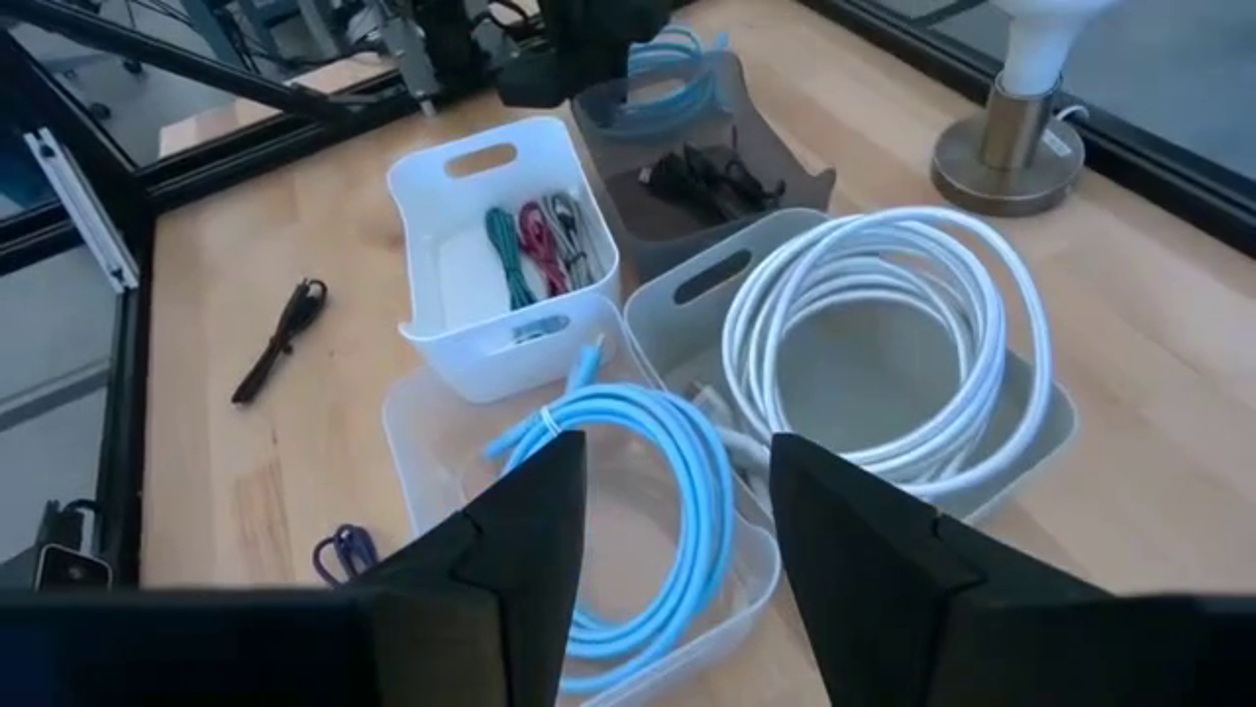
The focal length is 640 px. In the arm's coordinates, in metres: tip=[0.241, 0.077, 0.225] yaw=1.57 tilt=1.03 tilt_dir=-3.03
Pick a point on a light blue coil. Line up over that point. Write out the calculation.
Light blue coil: at (656, 413)
Going straight down, the gripper lands at: (744, 706)
Error right in the picture ≈ -0.028 m
Error up in the picture ≈ 0.119 m
Picture right, in the arm's axes = (cos(yaw), sin(yaw)) = (cos(1.57), sin(1.57)) = (0.001, 1.000)
Picture up, in the arm's axes = (-sin(yaw), cos(yaw)) = (-1.000, 0.001)
Move = error right * picture right + error up * picture up = -0.028 * (0.001, 1.000) + 0.119 * (-1.000, 0.001) = (-0.119, -0.028) m
Goal = tip + move = (0.241, 0.077) + (-0.119, -0.028) = (0.122, 0.049) m
Distance to move = sqrt((-0.119)^2 + (-0.028)^2) = 0.122 m
Lined up before the move (within 0.02 m)? 0.122 >= 0.02, so no
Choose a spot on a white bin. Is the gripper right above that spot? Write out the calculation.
White bin: at (499, 167)
Going straight down, the gripper lands at: (744, 706)
Error right in the picture ≈ -0.149 m
Error up in the picture ≈ 0.376 m
Picture right, in the arm's axes = (cos(yaw), sin(yaw)) = (cos(1.57), sin(1.57)) = (0.001, 1.000)
Picture up, in the arm's axes = (-sin(yaw), cos(yaw)) = (-1.000, 0.001)
Move = error right * picture right + error up * picture up = -0.149 * (0.001, 1.000) + 0.376 * (-1.000, 0.001) = (-0.376, -0.149) m
Goal = tip + move = (0.241, 0.077) + (-0.376, -0.149) = (-0.135, -0.072) m
Distance to move = sqrt((-0.376)^2 + (-0.149)^2) = 0.404 m
Lined up (within 0.02 m)? 0.404 >= 0.02, so no
